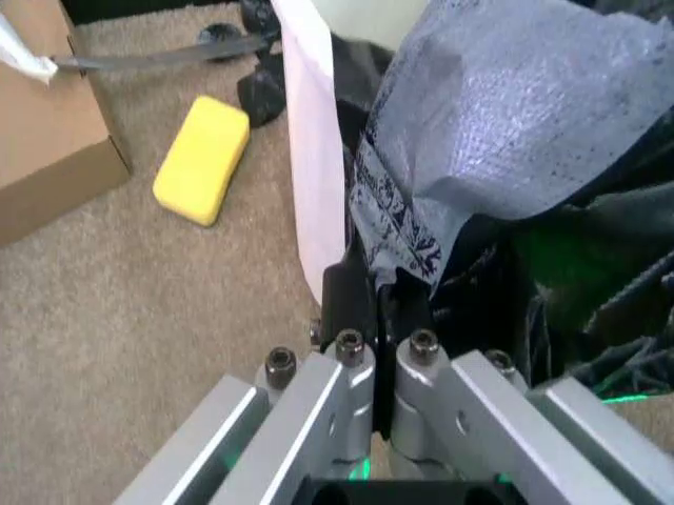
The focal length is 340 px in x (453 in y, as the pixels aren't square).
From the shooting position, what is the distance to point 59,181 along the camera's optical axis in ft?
1.11

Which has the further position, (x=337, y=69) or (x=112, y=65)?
(x=112, y=65)

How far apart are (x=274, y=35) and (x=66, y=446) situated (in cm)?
43.3

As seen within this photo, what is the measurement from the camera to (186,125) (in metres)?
0.39

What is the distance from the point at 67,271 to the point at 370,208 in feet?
1.20

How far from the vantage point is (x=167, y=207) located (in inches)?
15.00

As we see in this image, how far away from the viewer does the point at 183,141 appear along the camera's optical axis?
1.269 ft

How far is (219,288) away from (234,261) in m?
0.03

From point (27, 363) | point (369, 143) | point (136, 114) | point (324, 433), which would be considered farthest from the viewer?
point (136, 114)

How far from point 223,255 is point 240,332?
0.225ft

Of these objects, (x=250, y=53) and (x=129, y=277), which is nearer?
(x=129, y=277)

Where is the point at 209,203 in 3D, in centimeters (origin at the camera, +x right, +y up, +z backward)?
(-13.7, 3.9, -37.3)

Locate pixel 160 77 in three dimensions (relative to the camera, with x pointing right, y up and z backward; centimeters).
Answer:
(-22.2, 16.7, -43.5)

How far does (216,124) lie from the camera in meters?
0.40

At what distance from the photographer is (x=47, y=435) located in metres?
0.30

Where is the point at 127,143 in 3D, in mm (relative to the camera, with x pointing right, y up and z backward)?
(-243, 95, -401)

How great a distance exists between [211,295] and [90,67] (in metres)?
0.22

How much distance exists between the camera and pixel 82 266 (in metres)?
0.35

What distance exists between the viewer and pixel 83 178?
13.89 inches

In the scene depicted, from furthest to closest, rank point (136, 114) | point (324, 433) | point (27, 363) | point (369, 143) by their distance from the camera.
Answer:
point (136, 114) → point (27, 363) → point (369, 143) → point (324, 433)

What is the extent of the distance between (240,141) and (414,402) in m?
0.36

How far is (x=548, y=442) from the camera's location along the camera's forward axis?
6.1 centimetres

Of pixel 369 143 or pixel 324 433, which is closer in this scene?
pixel 324 433
